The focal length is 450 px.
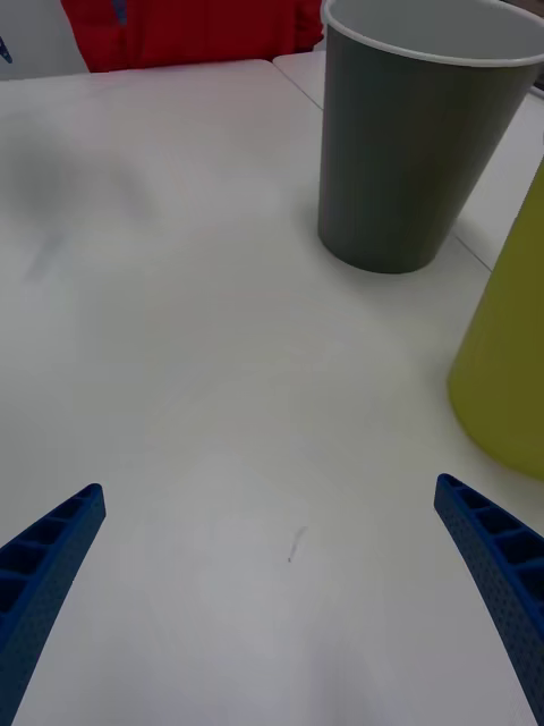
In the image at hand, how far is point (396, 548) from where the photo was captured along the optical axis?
330 millimetres

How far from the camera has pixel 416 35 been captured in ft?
1.538

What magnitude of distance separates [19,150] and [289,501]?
620mm

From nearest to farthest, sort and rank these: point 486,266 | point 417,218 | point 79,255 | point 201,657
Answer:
point 201,657, point 417,218, point 79,255, point 486,266

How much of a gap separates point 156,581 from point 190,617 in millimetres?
33

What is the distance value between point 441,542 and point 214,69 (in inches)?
35.81

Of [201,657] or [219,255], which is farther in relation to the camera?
[219,255]

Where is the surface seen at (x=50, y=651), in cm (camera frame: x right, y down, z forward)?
(-13.5, 17.8, 27.4)

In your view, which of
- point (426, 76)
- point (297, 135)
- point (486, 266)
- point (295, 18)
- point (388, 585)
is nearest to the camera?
point (388, 585)

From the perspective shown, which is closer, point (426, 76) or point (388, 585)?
point (388, 585)

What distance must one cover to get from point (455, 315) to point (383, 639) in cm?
33.1

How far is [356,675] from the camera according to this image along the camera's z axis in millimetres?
278

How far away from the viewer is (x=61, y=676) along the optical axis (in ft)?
0.875

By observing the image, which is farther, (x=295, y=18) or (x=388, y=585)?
(x=295, y=18)

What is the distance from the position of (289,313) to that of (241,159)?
32.0cm

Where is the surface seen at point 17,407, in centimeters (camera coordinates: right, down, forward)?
(-21.3, 3.5, 37.7)

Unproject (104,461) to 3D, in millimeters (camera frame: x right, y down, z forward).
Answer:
(-129, 76, 354)

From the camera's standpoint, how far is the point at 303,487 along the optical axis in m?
0.354

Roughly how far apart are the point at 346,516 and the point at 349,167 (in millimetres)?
330

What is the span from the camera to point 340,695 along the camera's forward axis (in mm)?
271

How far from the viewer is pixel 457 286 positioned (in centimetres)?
51.4

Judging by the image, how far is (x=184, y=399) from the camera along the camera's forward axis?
394 mm

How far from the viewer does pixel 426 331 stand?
0.469 metres
